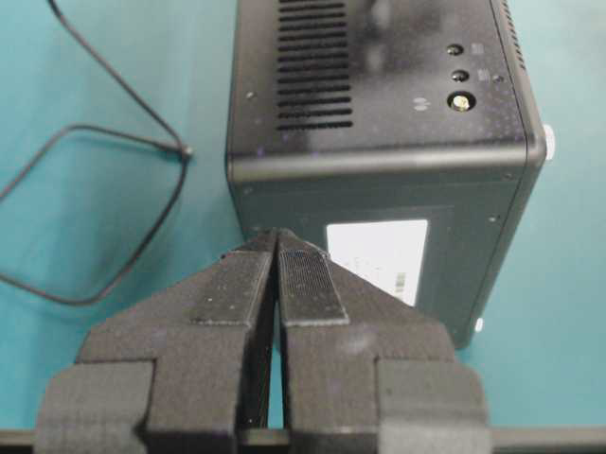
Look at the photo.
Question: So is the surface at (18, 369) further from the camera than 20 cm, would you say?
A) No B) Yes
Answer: B

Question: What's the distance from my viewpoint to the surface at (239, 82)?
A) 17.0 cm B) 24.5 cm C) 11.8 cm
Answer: B

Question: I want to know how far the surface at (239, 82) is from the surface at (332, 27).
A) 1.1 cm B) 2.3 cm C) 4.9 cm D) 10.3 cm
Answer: C

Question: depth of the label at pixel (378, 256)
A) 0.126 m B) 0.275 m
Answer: B

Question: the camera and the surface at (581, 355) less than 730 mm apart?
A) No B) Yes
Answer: B

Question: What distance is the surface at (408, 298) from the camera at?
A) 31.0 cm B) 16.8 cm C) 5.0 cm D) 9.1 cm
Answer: A

